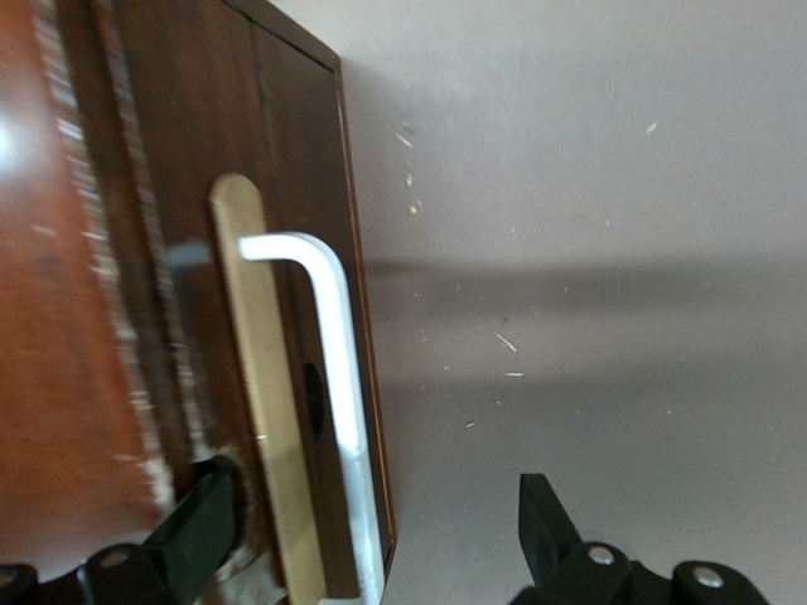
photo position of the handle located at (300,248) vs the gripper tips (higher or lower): higher
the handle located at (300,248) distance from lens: 161 mm
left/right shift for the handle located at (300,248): 25 mm left
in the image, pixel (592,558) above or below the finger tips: below
